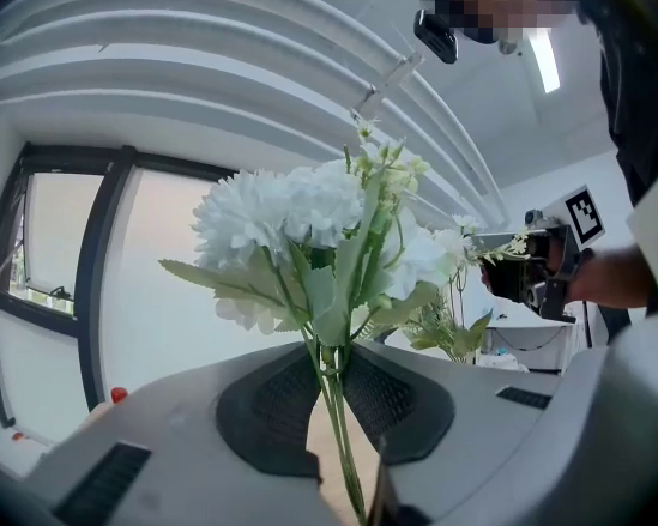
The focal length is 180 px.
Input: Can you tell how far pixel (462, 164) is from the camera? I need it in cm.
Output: About 95.6 centimeters
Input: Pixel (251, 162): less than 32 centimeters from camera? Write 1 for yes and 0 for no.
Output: 0
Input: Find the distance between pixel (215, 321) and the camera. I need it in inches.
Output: About 29.2 inches
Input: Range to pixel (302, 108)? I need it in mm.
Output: About 661 millimeters
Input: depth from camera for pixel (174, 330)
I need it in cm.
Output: About 63.2 centimeters
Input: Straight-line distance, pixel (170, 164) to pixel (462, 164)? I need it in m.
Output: About 1.694 meters
